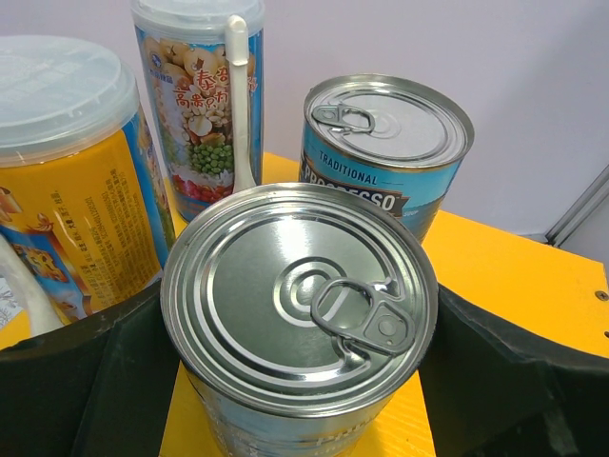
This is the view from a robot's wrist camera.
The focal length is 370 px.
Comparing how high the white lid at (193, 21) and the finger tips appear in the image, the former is higher.
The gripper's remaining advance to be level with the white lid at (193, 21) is 10.0 cm.
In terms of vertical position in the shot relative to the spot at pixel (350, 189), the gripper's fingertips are further down.
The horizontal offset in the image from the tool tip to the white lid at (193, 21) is 4.7 cm to the left.
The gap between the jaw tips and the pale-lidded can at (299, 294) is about 4.2 cm.
